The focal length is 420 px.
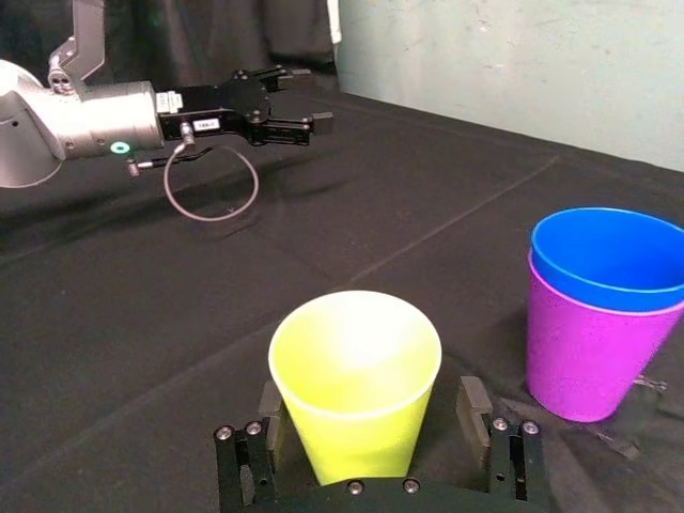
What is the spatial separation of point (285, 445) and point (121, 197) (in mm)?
410

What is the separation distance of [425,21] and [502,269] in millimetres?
793

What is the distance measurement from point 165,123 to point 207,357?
8.24 inches

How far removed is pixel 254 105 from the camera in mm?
371

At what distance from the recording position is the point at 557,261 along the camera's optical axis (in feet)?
0.71

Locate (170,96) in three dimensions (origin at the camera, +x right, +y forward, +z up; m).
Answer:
(-0.155, 0.368, 0.147)

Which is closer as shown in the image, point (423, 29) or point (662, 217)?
point (662, 217)

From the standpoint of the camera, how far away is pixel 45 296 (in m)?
0.35

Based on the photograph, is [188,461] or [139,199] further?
[139,199]

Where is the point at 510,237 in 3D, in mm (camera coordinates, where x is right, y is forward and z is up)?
(136, 349, 21)

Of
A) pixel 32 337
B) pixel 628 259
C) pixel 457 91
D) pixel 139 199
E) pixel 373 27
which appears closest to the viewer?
pixel 628 259

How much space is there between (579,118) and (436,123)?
0.31m

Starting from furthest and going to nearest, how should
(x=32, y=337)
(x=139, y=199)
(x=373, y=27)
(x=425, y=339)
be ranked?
(x=373, y=27) > (x=139, y=199) > (x=32, y=337) > (x=425, y=339)

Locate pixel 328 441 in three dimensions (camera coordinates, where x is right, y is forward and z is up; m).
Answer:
(-0.007, 0.157, -0.067)

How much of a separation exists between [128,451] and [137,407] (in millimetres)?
29

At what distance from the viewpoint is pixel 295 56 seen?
875 millimetres

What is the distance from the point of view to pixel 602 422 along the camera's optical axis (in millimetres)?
209

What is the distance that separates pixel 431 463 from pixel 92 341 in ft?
0.81

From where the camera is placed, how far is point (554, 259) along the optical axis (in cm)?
21.3

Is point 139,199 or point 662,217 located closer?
point 662,217

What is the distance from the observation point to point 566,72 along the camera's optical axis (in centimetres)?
70.4

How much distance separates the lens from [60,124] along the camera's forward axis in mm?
331

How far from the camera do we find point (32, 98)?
32.2 centimetres
